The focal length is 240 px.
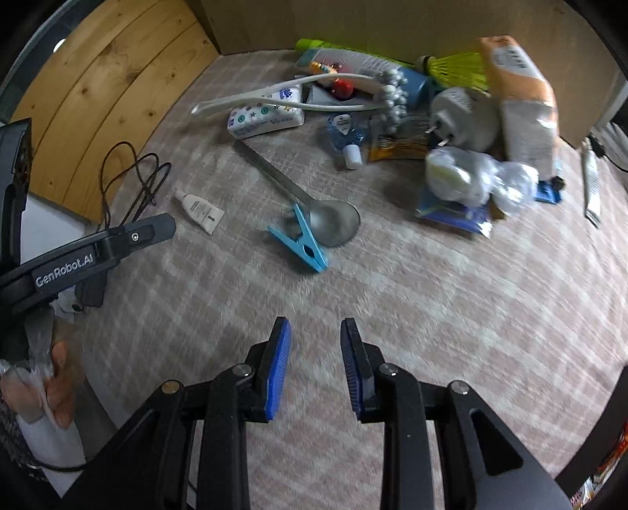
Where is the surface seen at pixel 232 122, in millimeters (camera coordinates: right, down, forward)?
(-87, -149, 220)

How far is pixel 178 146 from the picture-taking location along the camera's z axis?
0.275 m

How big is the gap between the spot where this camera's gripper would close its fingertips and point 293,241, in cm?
8.4

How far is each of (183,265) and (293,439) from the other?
20.4 centimetres

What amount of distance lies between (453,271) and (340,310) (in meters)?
0.094

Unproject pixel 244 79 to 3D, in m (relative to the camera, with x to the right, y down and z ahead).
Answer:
(-0.102, -0.270, 0.272)

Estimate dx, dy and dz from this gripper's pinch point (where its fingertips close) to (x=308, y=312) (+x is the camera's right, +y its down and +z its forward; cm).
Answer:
(-0.5, 0.5, 6.0)

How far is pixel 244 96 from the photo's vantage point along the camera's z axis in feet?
0.691

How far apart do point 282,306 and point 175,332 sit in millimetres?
131

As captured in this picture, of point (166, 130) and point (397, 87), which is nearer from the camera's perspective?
point (397, 87)

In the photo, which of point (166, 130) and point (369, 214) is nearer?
point (369, 214)

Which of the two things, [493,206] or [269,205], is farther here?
[269,205]

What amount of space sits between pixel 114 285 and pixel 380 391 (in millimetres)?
370

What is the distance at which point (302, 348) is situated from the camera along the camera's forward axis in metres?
0.185

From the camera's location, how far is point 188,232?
0.235 metres

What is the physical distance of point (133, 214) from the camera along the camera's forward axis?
10.89 inches

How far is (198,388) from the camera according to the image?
6.9cm

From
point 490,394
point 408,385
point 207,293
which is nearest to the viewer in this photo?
point 408,385

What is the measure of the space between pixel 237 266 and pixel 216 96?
0.273 m

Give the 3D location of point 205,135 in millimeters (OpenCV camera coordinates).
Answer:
(-141, -164, 262)

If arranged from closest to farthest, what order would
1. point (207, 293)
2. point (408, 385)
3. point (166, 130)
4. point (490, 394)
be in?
point (408, 385), point (490, 394), point (207, 293), point (166, 130)

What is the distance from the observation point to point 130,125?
0.853 ft

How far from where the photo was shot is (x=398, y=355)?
0.544ft

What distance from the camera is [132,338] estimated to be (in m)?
0.238

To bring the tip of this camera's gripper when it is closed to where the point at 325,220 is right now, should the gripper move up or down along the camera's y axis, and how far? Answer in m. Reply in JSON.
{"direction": "up", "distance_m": 0.070}

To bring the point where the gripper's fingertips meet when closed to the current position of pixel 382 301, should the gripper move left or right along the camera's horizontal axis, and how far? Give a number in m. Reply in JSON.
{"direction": "right", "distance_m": 0.052}

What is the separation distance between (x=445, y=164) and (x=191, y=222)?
0.811 feet
